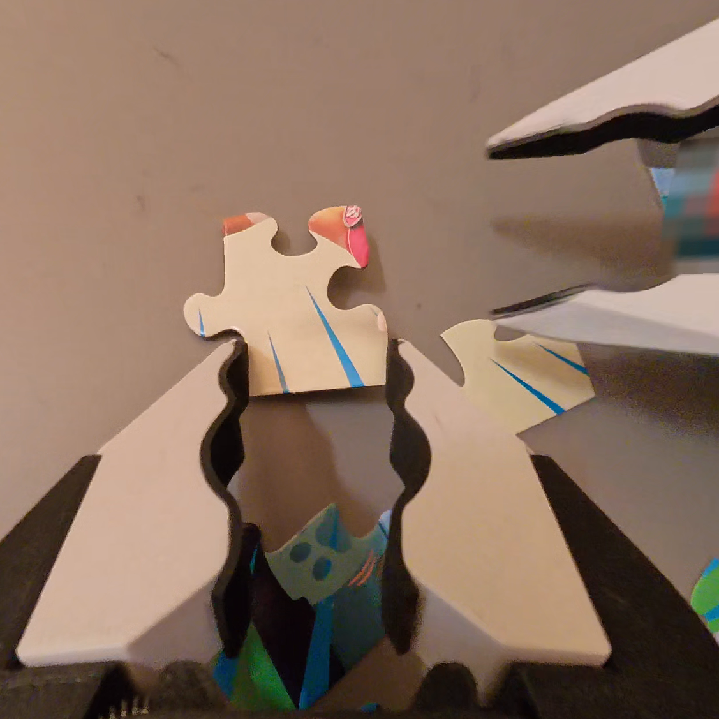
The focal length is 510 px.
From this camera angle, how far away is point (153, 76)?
0.168 meters

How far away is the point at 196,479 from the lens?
0.085 m

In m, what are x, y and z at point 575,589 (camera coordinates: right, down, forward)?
(0.029, 0.032, 0.070)

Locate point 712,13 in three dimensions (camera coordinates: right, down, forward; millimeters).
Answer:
(178, -173, 294)

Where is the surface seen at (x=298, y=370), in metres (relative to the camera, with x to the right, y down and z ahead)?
(-0.019, 0.004, 0.154)

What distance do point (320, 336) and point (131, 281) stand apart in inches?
2.31

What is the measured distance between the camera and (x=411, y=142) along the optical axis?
0.203 metres

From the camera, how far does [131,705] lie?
5.9cm

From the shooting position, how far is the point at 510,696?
6.2 cm

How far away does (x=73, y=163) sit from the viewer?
0.153 metres

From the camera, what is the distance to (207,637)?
6.5cm

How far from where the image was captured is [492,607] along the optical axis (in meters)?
0.067

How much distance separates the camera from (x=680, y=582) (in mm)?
209
